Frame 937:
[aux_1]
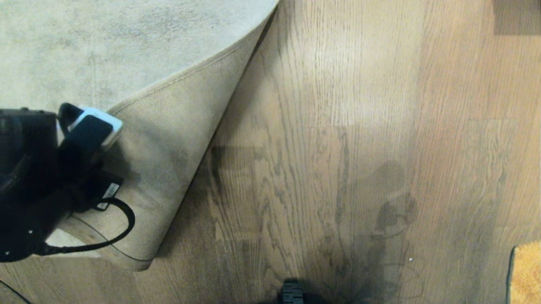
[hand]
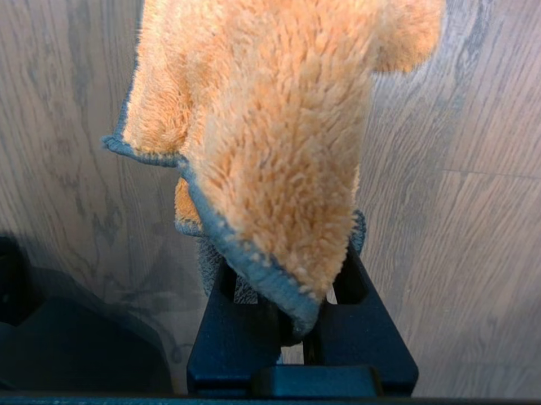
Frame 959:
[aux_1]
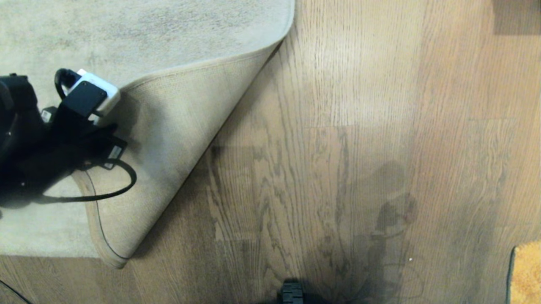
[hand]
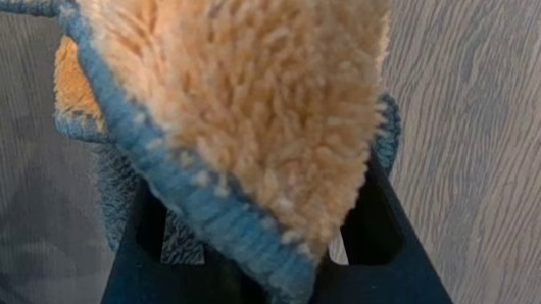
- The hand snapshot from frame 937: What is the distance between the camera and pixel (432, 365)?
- 57.8 cm
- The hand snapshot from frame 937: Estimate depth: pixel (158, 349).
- 54.8 cm
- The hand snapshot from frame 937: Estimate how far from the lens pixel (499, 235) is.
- 46.9 cm
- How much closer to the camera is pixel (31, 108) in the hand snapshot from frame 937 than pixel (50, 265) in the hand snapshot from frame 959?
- 12.3 cm
